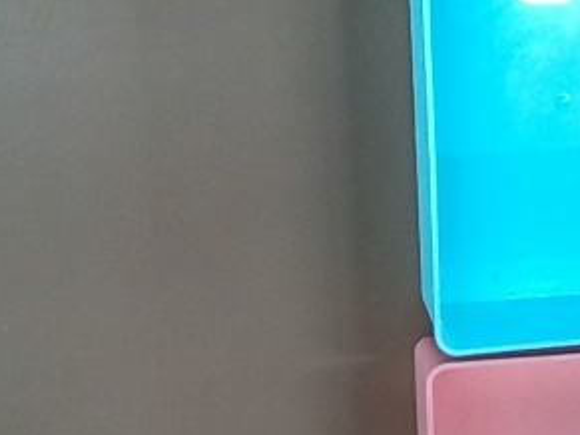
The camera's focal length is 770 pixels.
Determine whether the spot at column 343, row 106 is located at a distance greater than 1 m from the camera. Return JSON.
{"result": false}

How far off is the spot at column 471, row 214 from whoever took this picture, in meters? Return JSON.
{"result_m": 0.598}

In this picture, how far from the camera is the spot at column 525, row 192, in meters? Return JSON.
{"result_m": 0.596}

